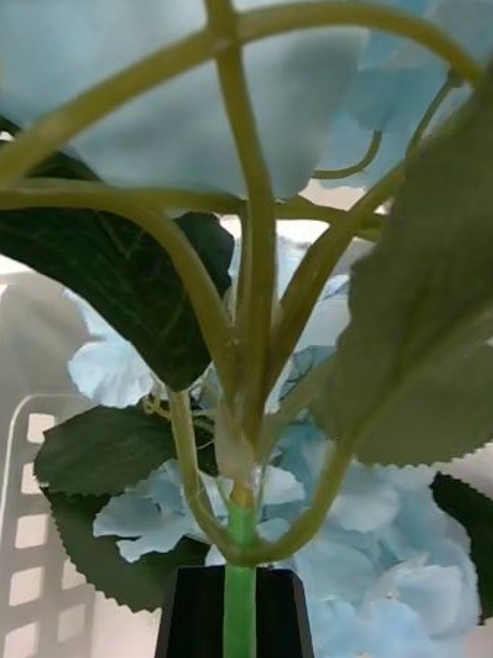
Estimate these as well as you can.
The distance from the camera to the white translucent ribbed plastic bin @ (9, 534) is 27.4 centimeters.
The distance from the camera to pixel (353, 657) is 22.7 centimeters.
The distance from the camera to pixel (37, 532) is 29.3 centimeters.
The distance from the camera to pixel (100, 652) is 32.8 centimeters.
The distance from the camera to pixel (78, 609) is 32.1 centimeters.
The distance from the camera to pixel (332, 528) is 23.6 centimeters.
